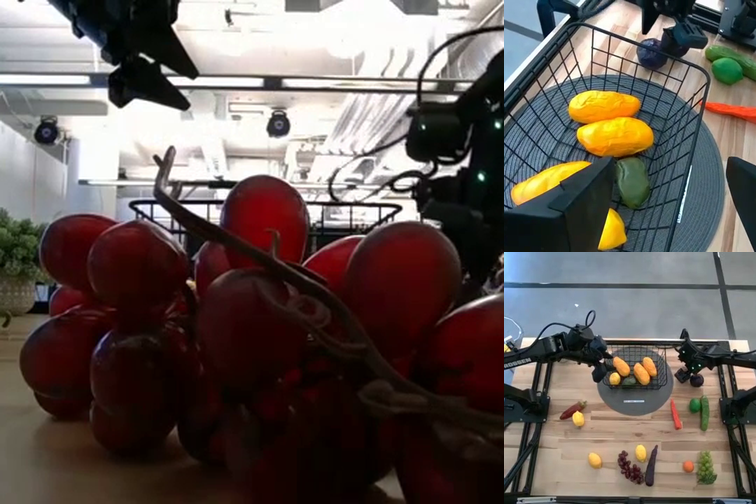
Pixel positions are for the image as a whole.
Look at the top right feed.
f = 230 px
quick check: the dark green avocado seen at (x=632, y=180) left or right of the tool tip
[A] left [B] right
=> A
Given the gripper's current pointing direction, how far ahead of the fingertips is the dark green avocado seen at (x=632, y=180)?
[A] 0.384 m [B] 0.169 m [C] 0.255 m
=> B
